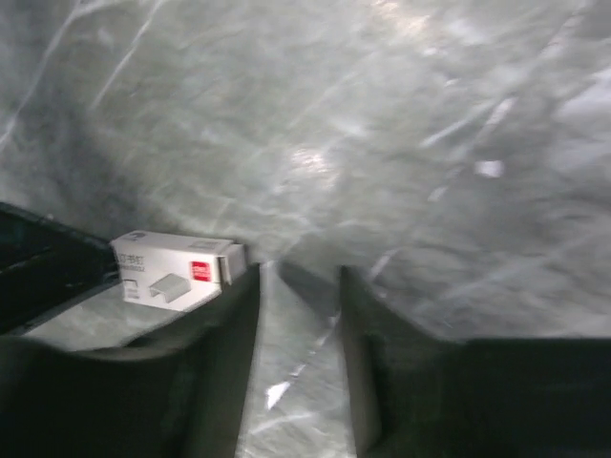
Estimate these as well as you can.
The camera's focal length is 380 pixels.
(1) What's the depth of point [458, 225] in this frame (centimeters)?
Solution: 13
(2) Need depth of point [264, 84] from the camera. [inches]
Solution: 5
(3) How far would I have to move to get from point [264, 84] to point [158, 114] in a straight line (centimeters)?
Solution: 5
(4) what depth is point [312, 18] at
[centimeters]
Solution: 13
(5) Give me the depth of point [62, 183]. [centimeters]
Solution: 19
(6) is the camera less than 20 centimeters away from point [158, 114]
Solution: Yes.
